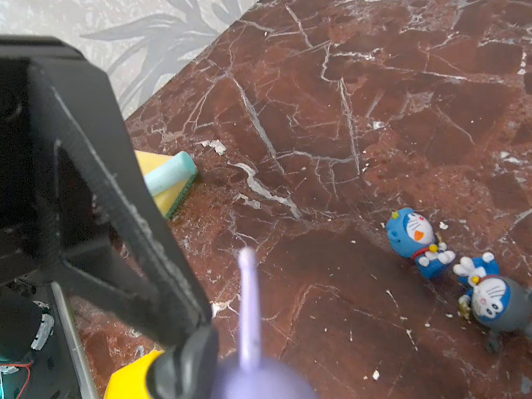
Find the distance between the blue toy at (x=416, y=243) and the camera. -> I'd say 0.254 m.
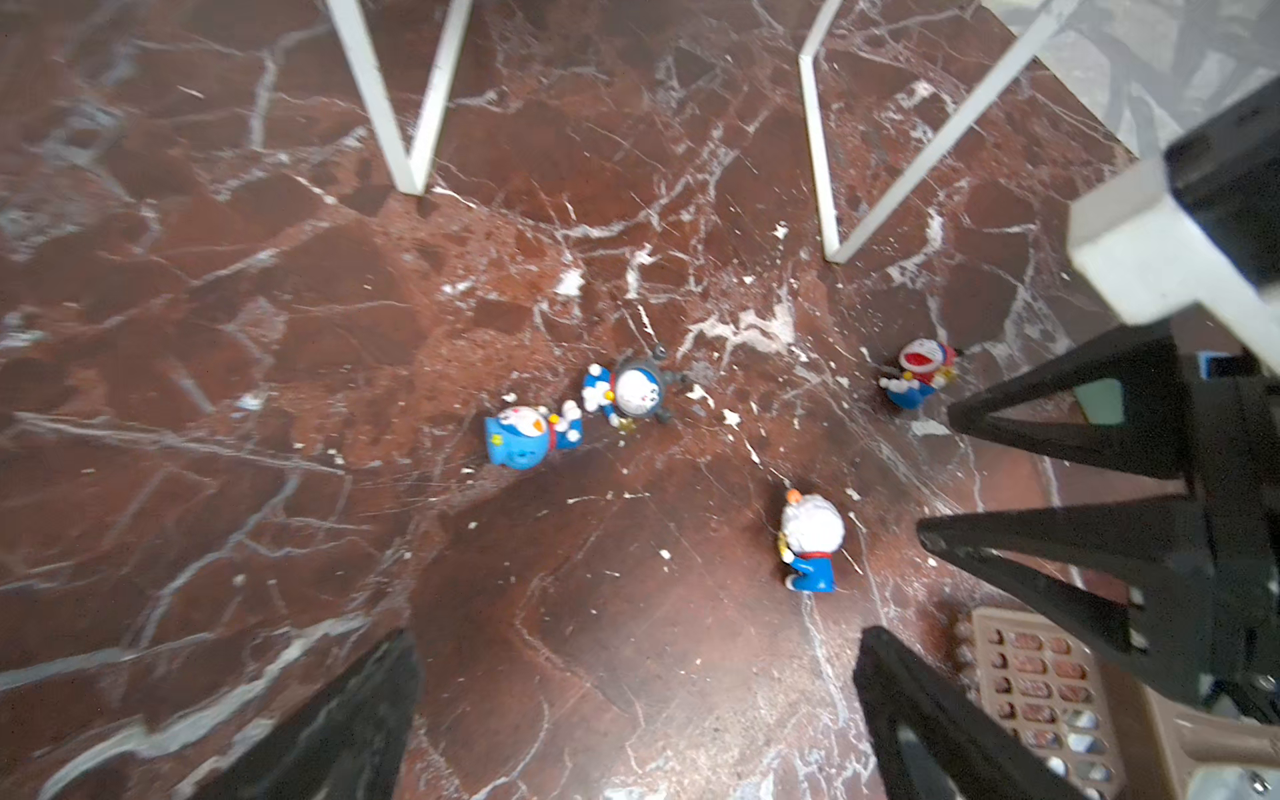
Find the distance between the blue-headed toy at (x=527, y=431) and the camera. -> I'd say 0.213 m.
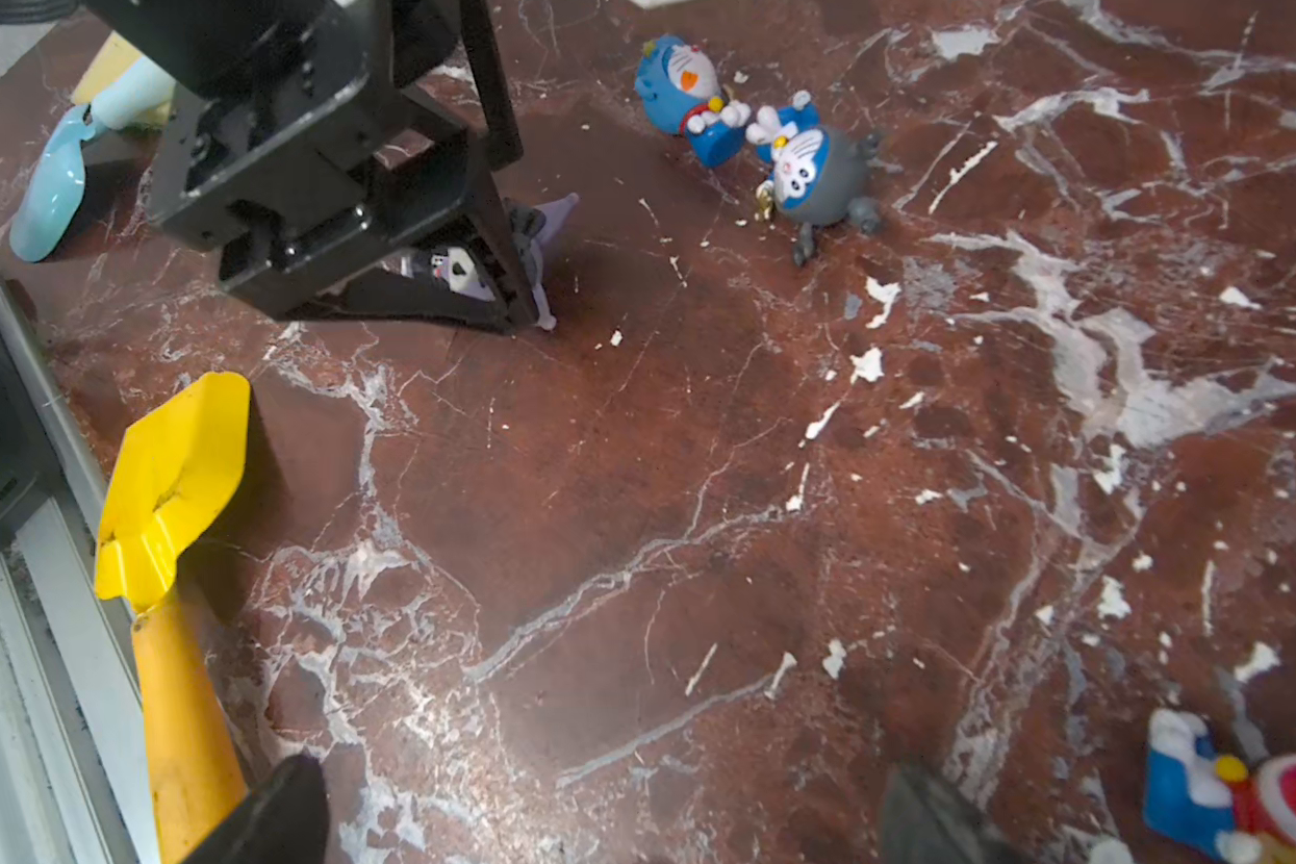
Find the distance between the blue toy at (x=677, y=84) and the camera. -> I'd say 0.252 m.
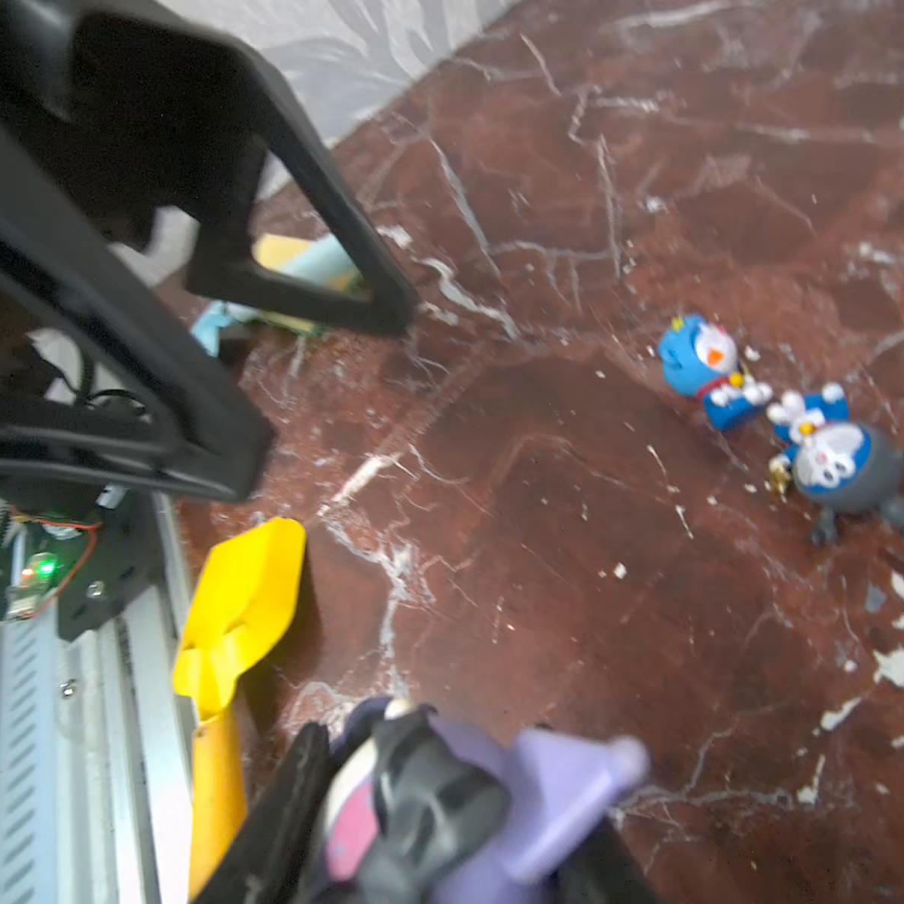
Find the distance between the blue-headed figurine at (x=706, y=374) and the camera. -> I'd say 0.210 m.
